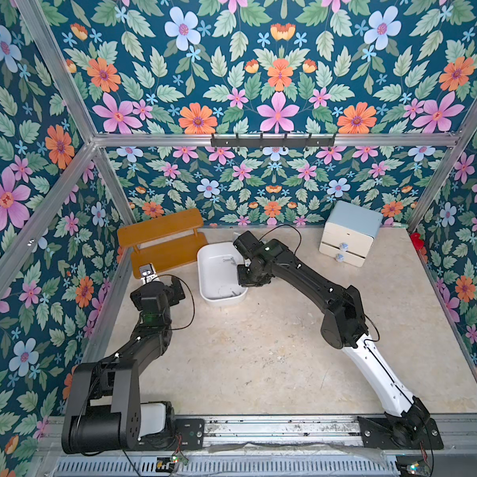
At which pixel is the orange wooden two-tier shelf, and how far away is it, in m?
(168, 241), 1.175 m
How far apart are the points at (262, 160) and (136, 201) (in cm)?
53.0
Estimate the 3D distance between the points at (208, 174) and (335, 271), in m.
0.59
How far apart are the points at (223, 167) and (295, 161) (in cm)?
25.7
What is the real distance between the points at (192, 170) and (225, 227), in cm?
28.5
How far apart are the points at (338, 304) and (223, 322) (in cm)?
42.7
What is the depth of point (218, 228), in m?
1.24
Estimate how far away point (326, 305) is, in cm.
63.2
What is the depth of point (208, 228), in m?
1.23
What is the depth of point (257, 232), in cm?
120.8
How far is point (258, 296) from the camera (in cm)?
101.4
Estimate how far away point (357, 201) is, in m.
1.18
